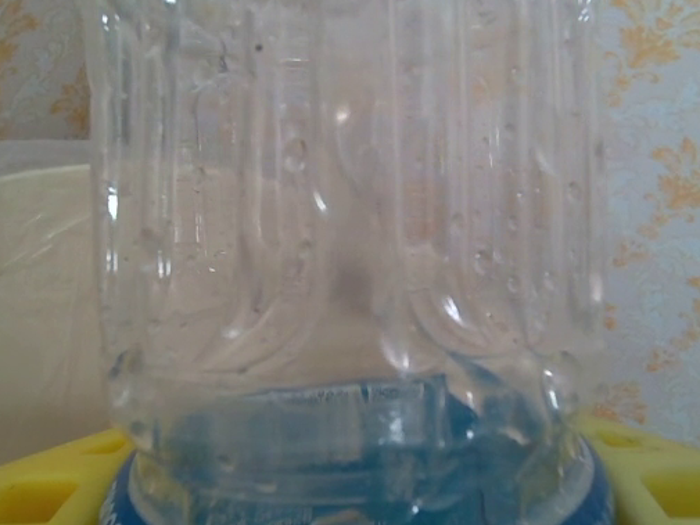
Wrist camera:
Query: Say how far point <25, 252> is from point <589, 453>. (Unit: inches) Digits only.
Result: 8.5
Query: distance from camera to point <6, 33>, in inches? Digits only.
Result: 11.6
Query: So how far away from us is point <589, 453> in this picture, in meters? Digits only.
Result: 0.074
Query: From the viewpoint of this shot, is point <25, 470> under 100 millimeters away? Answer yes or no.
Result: yes
